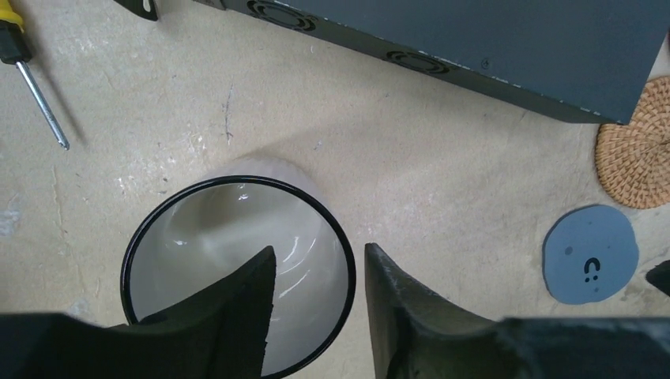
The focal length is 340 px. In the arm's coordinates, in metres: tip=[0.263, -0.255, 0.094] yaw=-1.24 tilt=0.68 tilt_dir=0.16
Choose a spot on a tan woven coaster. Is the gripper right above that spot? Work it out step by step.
Tan woven coaster: pixel (631, 145)
Where the gripper would land: (311, 211)
Gap right in the image ~ 0.236 m
Gap up in the image ~ 0.045 m
Image right, in the arm's axes = (cos(yaw), sin(yaw)) = (cos(-1.24), sin(-1.24)) = (0.325, -0.946)
Image up, in the arm's axes = (-sin(yaw), cos(yaw)) = (0.946, 0.325)
Move = gap right * image right + gap up * image up = 0.236 * (0.325, -0.946) + 0.045 * (0.946, 0.325) = (0.119, -0.209) m
New position = tip + move = (0.263, -0.255) + (0.119, -0.209) = (0.382, -0.464) m
Length of the move = sqrt(0.119**2 + (-0.209)**2) = 0.241 m
Lined up (within 0.02 m)? 0.241 >= 0.02, so no
